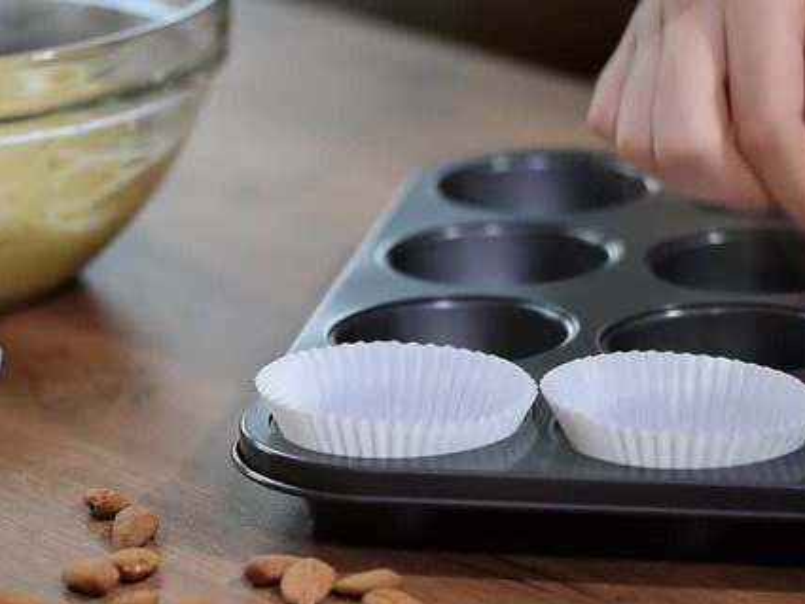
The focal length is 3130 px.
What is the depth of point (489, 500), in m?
0.769
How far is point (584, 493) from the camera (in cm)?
76.4
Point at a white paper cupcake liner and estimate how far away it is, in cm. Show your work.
Position in the image: (394, 398)
Edges: (262, 396), (533, 400)
Size in pixels = √((533 − 262)² + (400 − 396)²) = 271 px
True size ≈ 7.1 cm
Distance from the camera = focal length × true size / size in pixels = 3130 × 7.1 / 271 = 82.0 cm
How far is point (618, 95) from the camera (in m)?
0.845
